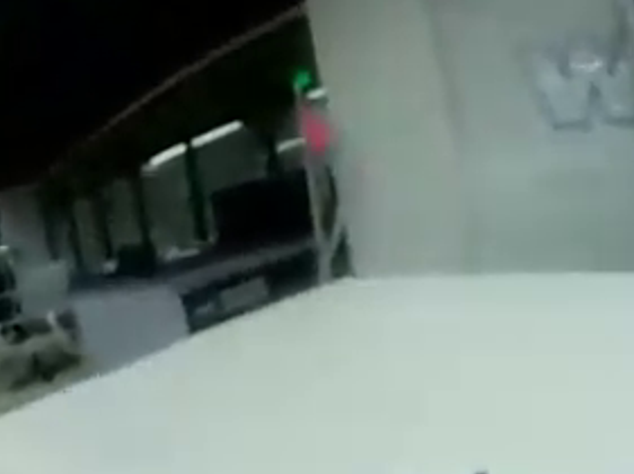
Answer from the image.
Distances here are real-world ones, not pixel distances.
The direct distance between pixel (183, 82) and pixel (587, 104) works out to 10.8 ft.
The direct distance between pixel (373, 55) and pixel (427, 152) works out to 2.4 ft.
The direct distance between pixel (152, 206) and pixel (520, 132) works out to 10.9 ft.
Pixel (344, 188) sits 10.2 ft from the camera.
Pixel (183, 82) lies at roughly 13.6 ft from the camera.
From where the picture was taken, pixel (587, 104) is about 8.2 ft away.
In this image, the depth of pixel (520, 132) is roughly 8.8 ft.
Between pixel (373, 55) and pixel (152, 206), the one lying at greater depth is pixel (152, 206).
